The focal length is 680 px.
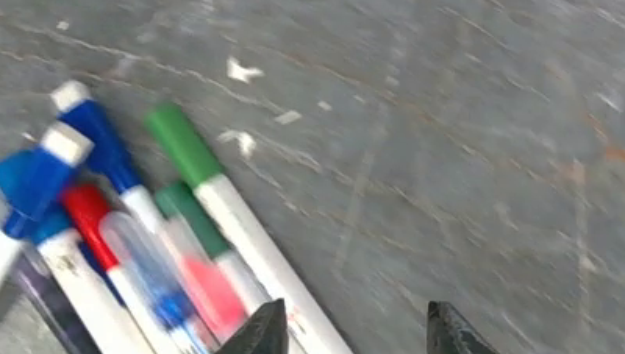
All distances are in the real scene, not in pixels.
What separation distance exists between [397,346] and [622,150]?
0.344ft

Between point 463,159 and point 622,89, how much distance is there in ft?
0.20

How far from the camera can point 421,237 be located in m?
0.23

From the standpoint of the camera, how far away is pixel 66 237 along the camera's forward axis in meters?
0.23

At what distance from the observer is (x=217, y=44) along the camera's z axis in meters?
0.24

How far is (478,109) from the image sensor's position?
23.4cm

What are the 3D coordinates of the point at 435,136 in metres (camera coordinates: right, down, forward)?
(0.043, -0.014, 0.235)

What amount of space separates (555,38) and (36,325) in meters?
0.21

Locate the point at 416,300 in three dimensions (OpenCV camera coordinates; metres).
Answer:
(0.037, 0.044, 0.235)

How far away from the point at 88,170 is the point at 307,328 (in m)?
0.09

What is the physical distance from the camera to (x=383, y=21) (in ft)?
0.78

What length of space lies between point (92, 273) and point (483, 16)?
160 mm

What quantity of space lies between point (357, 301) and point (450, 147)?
64 millimetres

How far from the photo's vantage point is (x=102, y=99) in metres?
0.24

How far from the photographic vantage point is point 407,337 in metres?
0.23

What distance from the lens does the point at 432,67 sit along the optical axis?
0.771 ft

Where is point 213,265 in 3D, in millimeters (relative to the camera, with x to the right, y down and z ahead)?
(-34, 31, 237)

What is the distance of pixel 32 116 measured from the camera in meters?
0.25
